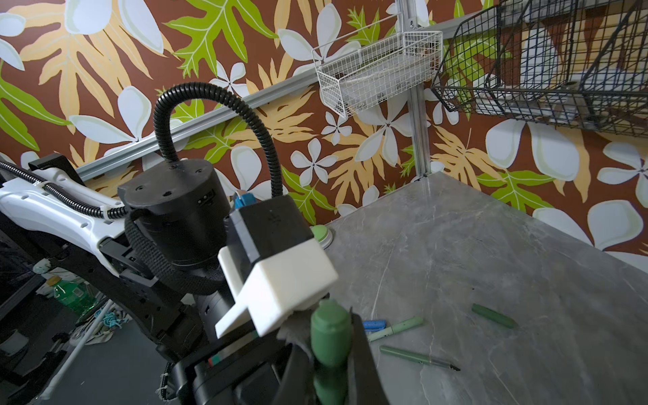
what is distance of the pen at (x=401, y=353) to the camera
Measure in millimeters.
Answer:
Maybe 389 millimeters.
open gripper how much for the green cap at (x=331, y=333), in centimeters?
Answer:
roughly 1.3 centimeters
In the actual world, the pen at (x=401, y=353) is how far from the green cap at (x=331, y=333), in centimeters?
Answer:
Roughly 40.0 centimeters in a straight line.
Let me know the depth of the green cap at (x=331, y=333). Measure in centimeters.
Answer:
7.1 centimeters from the camera.
